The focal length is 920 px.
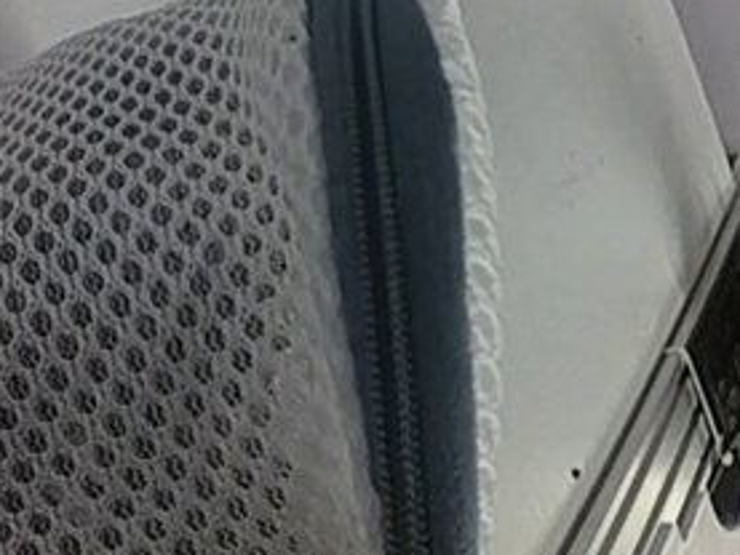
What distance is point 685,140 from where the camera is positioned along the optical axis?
2.106ft

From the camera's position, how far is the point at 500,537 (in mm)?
399

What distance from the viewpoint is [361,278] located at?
8.0 centimetres

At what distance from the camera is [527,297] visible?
0.444 metres

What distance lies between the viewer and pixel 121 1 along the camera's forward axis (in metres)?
0.281

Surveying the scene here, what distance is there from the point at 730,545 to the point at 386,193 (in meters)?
0.604

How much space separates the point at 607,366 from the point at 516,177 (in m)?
0.126

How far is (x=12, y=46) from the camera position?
9.80 inches

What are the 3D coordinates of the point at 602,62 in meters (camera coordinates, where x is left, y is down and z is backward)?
(-0.147, -0.134, -0.551)

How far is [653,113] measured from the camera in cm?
60.1

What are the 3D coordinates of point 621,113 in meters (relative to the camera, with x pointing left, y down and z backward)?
(-0.161, -0.103, -0.562)

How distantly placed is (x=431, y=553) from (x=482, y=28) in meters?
0.401

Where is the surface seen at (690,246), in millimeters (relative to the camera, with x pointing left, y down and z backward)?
(-225, -18, -618)

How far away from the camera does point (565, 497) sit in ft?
1.468

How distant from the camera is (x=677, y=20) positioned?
67.1 cm
